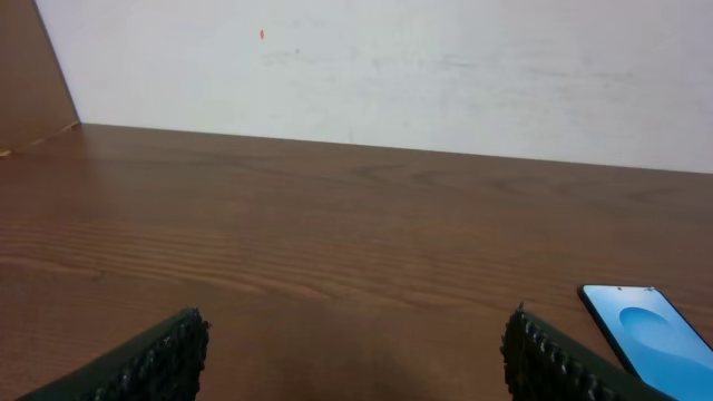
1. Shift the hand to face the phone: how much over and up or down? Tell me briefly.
Roughly 24.0cm right and 15.9cm down.
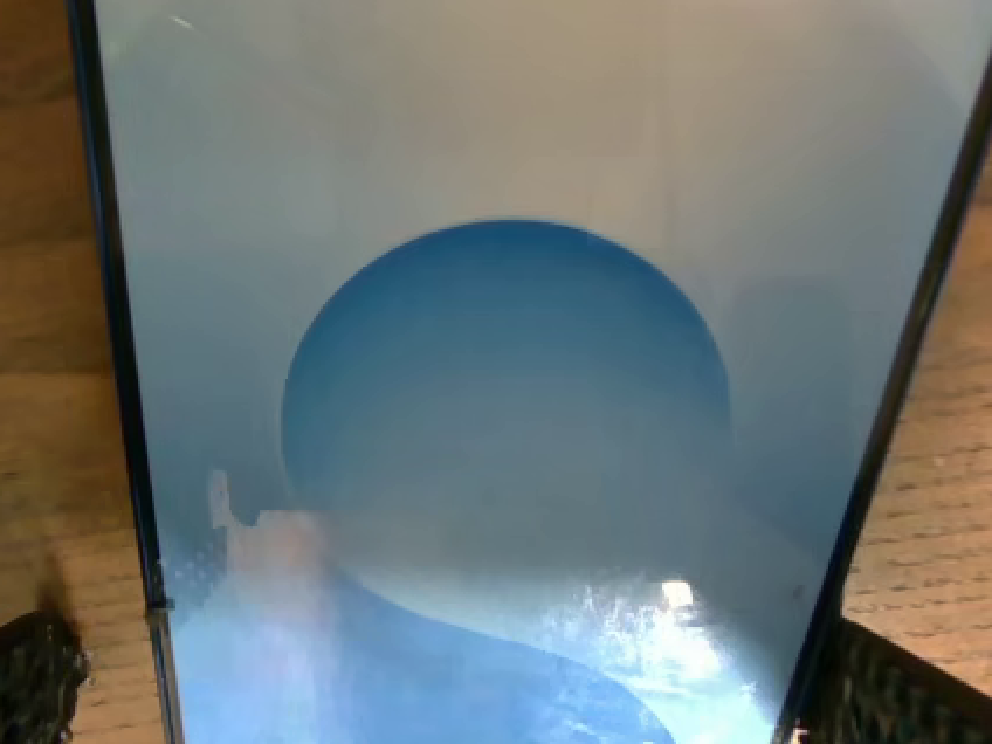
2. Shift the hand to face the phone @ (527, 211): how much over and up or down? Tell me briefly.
Roughly 0.9cm right and 5.6cm up.
